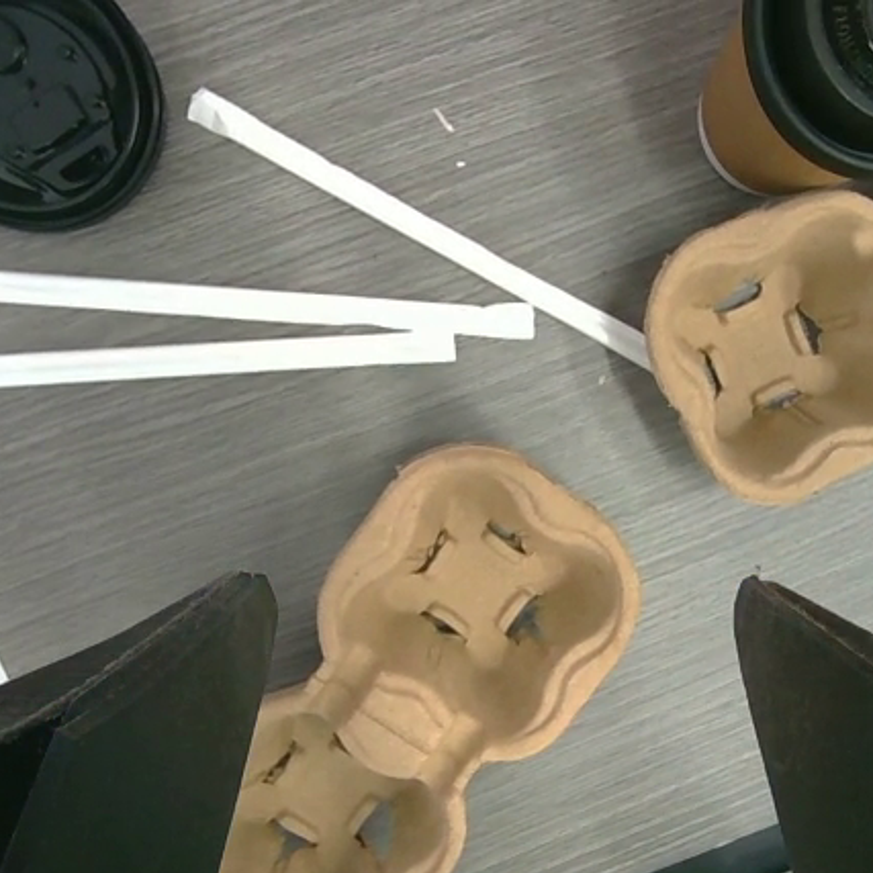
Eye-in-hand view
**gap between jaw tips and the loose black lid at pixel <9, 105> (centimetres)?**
Around 27.5 centimetres

